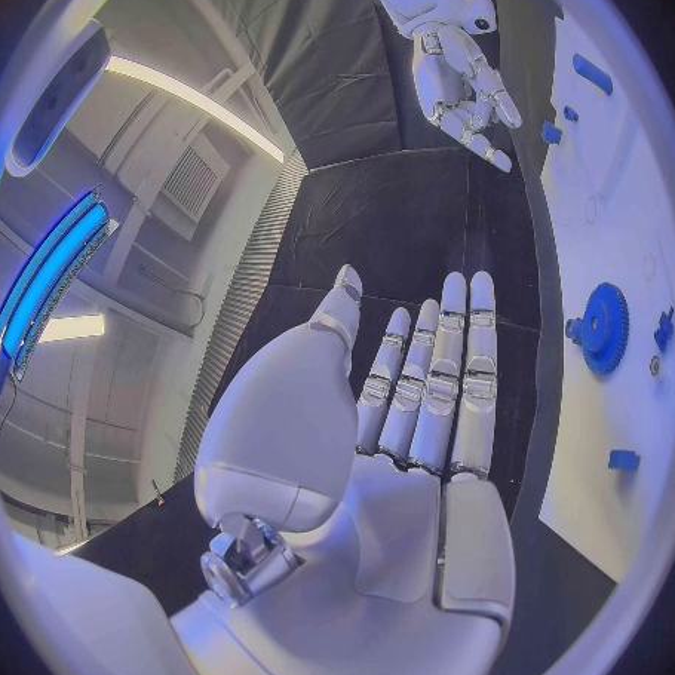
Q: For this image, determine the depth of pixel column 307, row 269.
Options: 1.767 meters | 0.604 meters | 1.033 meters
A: 1.033 meters
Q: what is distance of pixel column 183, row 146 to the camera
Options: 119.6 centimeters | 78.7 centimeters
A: 119.6 centimeters
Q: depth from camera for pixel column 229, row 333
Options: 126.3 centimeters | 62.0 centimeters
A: 126.3 centimeters
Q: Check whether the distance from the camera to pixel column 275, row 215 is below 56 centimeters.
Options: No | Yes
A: No
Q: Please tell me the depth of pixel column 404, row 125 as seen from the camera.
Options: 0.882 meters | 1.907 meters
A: 0.882 meters
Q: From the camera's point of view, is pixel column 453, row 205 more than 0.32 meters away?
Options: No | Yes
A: Yes
